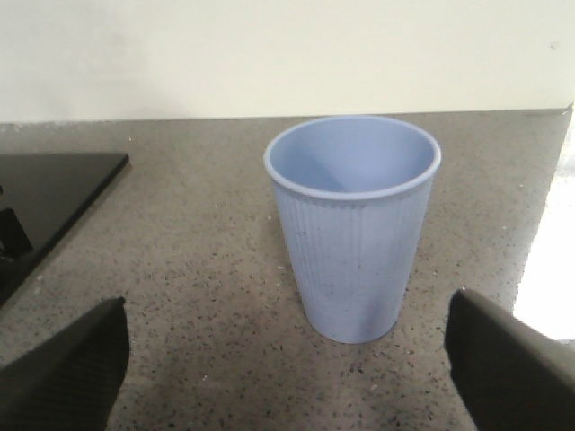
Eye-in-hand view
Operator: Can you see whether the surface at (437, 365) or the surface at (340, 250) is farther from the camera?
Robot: It's the surface at (437, 365).
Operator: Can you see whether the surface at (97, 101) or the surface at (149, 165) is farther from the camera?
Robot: It's the surface at (97, 101).
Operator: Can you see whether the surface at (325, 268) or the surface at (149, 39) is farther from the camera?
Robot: It's the surface at (149, 39).
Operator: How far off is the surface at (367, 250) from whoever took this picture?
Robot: Estimated at 0.195 m.
